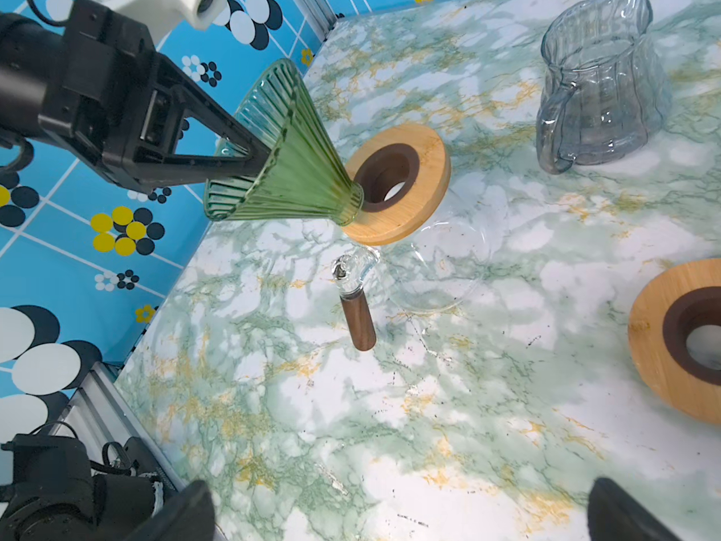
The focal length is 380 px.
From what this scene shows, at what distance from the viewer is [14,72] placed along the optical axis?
0.215 meters

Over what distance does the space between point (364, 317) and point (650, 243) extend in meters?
0.235

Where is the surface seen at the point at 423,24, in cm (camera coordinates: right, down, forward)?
(10.1, -35.4, 58.8)

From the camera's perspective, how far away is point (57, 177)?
0.596m

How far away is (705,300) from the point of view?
22.2 cm

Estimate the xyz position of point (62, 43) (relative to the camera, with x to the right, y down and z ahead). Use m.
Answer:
(-0.141, -0.102, 0.203)

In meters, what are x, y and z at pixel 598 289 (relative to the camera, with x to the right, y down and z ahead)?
(0.190, 0.015, 0.285)

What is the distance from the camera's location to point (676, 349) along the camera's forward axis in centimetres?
22.1

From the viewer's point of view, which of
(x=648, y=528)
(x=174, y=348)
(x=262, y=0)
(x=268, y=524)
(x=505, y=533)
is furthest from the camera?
(x=262, y=0)

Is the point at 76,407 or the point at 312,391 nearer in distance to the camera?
the point at 312,391

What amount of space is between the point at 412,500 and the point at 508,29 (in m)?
0.517

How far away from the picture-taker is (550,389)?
27.5 centimetres

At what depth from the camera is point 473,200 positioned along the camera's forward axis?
0.391 metres

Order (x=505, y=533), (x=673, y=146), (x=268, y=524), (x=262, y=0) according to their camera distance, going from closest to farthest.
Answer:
(x=505, y=533) → (x=673, y=146) → (x=268, y=524) → (x=262, y=0)

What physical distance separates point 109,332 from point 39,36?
0.567 metres

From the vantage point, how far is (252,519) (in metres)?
0.376

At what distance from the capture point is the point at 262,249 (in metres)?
0.561

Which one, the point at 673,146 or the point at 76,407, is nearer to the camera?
the point at 673,146

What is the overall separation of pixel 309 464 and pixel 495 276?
0.796ft

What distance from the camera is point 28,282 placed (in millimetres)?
601

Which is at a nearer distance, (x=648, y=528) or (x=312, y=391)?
(x=648, y=528)

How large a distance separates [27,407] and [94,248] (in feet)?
0.807

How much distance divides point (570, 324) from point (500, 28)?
390 millimetres
